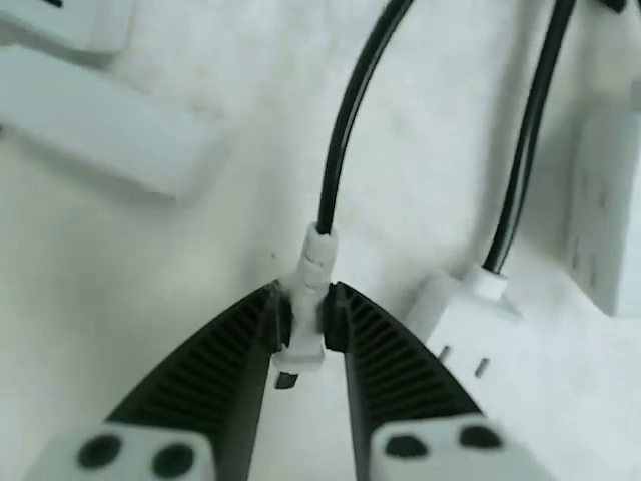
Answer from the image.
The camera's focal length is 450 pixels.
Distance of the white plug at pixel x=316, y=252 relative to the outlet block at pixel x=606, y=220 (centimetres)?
7.3 centimetres
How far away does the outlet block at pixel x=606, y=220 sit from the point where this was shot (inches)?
4.5 inches
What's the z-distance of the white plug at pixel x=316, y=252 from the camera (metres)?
0.115 metres
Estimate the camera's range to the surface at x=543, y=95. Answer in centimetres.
11.6 centimetres
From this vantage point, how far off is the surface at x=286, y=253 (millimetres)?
153 millimetres
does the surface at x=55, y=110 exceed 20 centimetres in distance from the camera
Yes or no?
no
